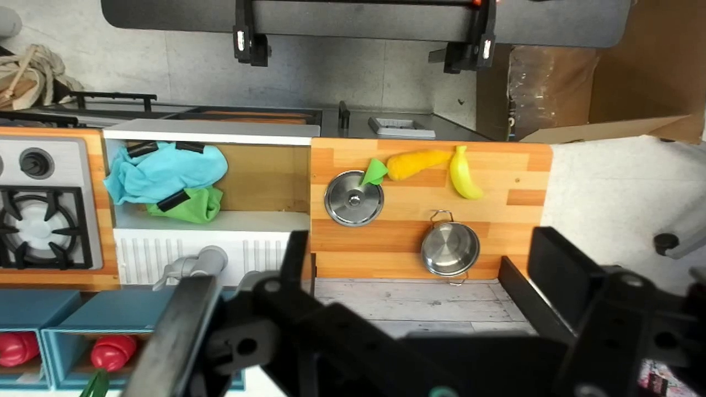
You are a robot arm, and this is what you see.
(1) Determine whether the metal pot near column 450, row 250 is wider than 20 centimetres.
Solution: no
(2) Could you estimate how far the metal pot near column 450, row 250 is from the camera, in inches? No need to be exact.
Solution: Around 27 inches.
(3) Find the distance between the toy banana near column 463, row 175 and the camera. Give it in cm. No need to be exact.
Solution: Maybe 64 centimetres.
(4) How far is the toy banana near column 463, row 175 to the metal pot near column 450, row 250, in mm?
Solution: Estimated: 139 millimetres.
